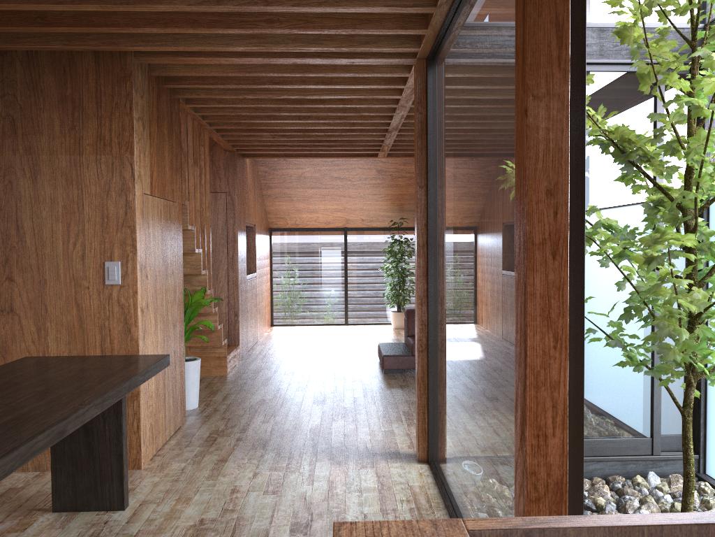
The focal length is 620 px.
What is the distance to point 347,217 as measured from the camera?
958 cm

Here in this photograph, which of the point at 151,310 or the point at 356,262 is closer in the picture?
the point at 151,310

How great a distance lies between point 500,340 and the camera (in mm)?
2010

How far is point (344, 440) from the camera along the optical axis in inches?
157

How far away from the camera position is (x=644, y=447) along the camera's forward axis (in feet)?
11.9

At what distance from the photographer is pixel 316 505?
9.79ft

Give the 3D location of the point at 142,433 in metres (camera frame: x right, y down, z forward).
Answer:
(-1.27, 0.91, 3.49)

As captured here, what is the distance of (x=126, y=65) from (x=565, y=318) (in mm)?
2923

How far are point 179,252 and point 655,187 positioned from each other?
306 cm

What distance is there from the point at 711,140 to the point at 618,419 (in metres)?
1.90

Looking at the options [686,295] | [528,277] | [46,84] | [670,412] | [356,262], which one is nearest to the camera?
[528,277]

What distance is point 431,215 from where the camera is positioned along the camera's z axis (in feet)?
11.4

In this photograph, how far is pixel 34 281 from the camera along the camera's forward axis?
3.42 meters

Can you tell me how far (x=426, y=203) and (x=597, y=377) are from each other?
1.43 metres

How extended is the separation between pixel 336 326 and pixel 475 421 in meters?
7.46

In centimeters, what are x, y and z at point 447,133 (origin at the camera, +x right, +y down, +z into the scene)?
(38, -66, 296)

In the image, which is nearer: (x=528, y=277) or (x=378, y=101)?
(x=528, y=277)

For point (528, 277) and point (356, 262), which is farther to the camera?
point (356, 262)

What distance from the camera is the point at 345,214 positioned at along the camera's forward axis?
31.2 feet

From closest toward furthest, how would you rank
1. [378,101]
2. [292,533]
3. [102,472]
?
1. [292,533]
2. [102,472]
3. [378,101]

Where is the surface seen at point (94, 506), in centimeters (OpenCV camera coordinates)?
(-129, 111, 293)

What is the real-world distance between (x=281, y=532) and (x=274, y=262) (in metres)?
7.31

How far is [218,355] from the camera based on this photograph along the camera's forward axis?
238 inches
